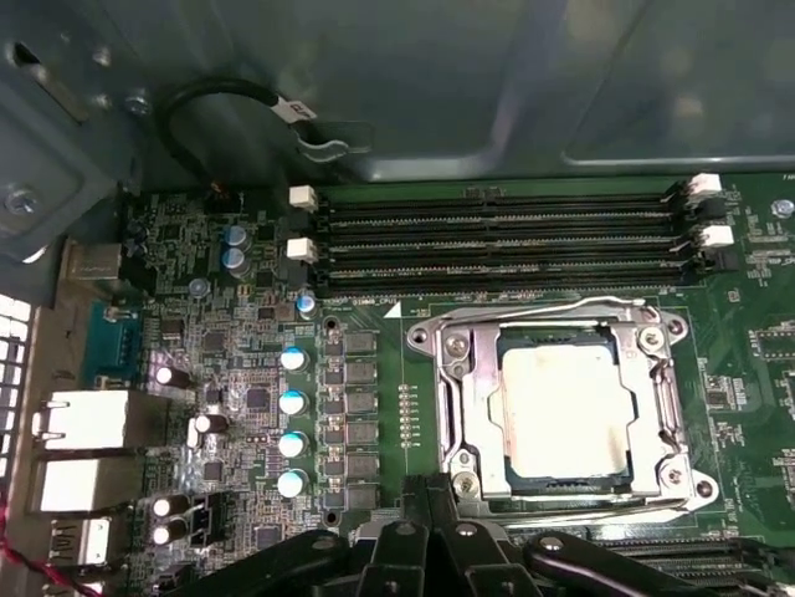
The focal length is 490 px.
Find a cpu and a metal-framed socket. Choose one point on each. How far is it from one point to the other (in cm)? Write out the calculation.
Cpu: pixel (558, 401), depth ≈ 16.7 cm
Metal-framed socket: pixel (456, 374), depth ≈ 17.4 cm
Difference in the image plane ≈ 3.5 cm
Depth difference = 17.4 - 16.7 = 0.7 cm
Total distance = sqrt(difference in the image plane^2 + depth difference^2) = sqrt(3.5^2 + 0.7^2) = 3.6 cm
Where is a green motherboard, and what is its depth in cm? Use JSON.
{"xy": [374, 374], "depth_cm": 17.4}
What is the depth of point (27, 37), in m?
0.109
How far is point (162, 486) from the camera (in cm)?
16.8
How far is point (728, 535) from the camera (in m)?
0.163
